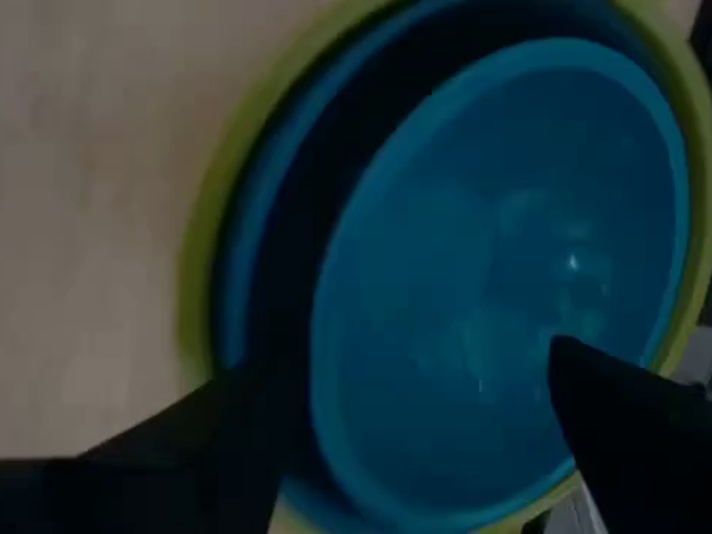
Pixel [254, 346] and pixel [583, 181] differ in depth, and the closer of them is pixel [254, 346].
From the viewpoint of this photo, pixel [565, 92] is 15.0cm away.
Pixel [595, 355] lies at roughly 8.7cm from the camera.
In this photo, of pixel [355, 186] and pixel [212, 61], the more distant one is pixel [212, 61].
